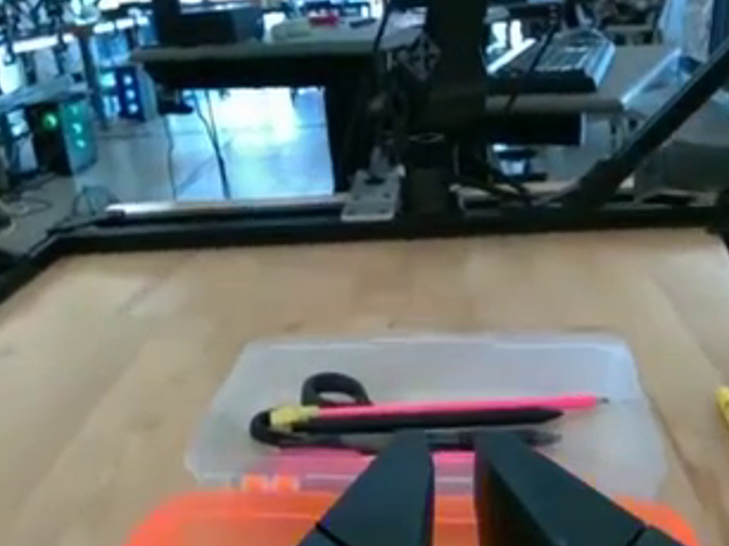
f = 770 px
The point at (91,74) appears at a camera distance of 451.3 centimetres.
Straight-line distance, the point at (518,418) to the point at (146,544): 19.4 centimetres.
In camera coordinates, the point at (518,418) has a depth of 39.5 centimetres.
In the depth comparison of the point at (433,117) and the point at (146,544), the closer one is the point at (146,544).
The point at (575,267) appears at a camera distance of 62.7 centimetres.
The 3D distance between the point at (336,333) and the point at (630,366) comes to 21.0 centimetres.
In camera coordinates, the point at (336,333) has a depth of 54.6 centimetres.
